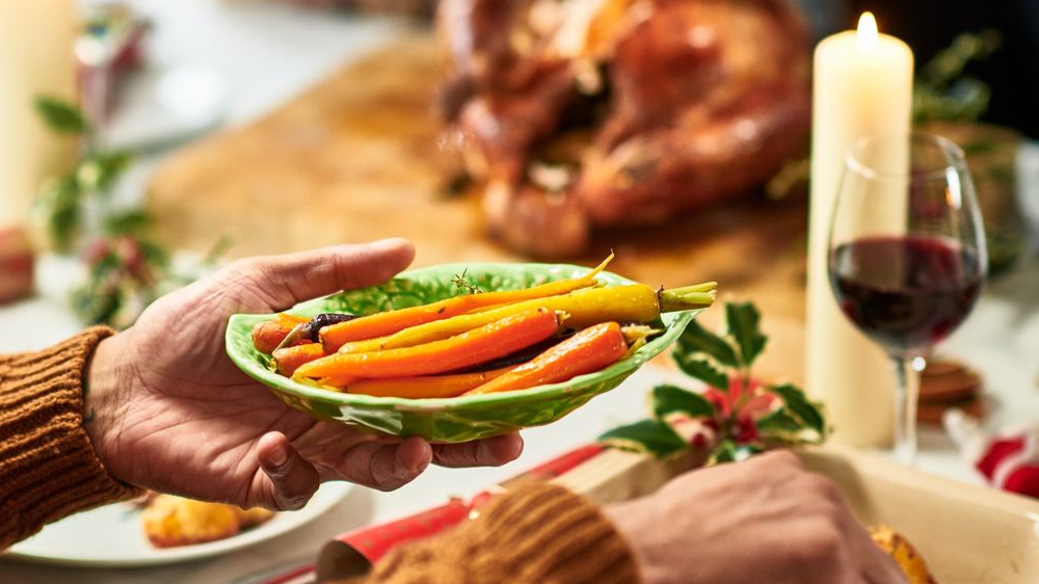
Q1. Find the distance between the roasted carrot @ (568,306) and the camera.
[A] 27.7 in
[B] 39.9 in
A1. [B] 39.9 in

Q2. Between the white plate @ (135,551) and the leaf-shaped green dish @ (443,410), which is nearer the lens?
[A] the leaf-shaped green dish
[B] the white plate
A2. [A] the leaf-shaped green dish

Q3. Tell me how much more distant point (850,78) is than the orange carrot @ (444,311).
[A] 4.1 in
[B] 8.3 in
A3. [B] 8.3 in

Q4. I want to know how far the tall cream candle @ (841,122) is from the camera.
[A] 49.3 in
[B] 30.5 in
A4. [A] 49.3 in

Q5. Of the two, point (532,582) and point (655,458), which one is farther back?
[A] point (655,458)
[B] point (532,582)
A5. [A] point (655,458)

